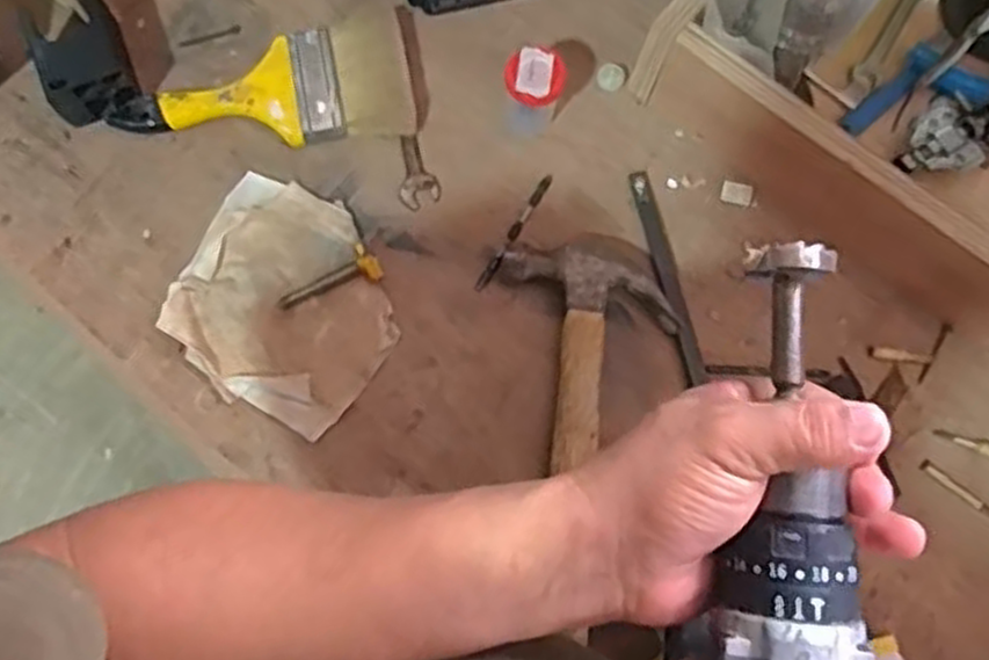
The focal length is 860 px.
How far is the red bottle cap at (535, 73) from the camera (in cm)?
62.5
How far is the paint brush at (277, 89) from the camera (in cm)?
67.7
